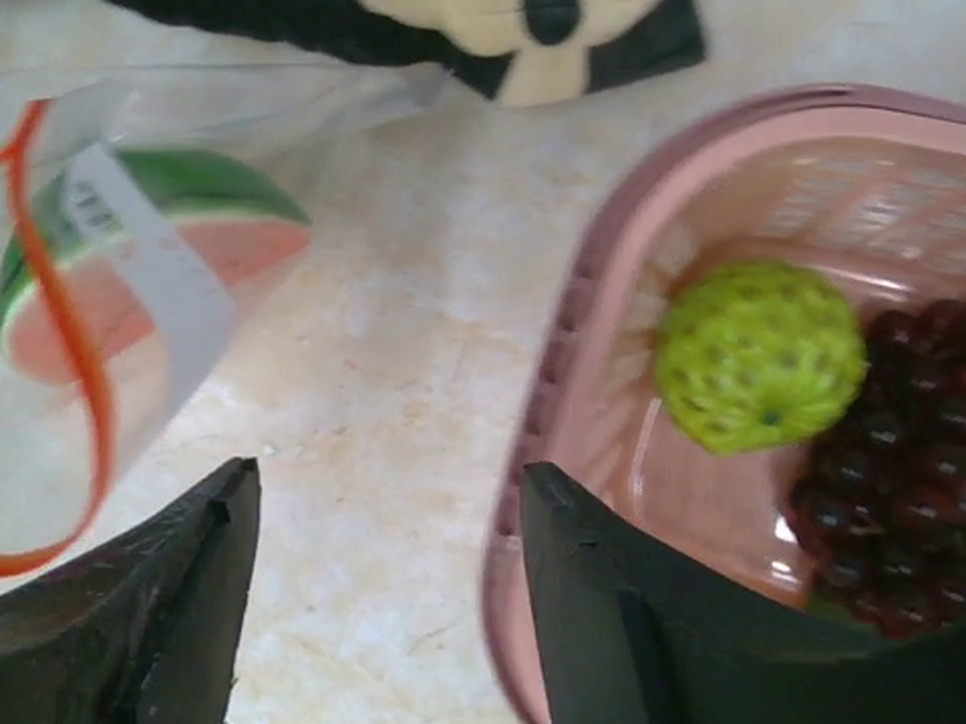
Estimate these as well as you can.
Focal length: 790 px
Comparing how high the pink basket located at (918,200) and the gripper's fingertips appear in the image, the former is higher.
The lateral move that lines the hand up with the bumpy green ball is 5.1 inches right.
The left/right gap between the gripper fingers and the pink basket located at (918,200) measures 6.1 inches right.
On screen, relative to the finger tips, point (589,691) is lower.
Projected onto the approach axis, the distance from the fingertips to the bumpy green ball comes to 4.0 inches.
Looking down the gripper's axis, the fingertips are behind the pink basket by 4.1 inches.
